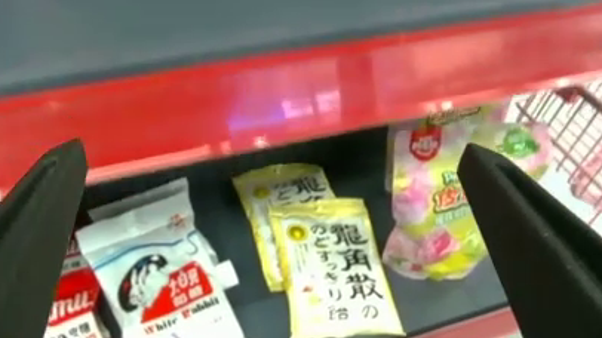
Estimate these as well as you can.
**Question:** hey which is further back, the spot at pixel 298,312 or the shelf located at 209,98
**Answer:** the spot at pixel 298,312

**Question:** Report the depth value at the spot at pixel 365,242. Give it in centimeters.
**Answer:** approx. 62 centimeters

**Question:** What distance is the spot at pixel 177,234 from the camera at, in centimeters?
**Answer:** approx. 56 centimeters

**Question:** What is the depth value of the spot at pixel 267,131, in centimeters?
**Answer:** approx. 21 centimeters

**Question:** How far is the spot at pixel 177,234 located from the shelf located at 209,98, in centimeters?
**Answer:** approx. 40 centimeters

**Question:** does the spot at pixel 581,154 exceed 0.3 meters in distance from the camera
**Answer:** yes

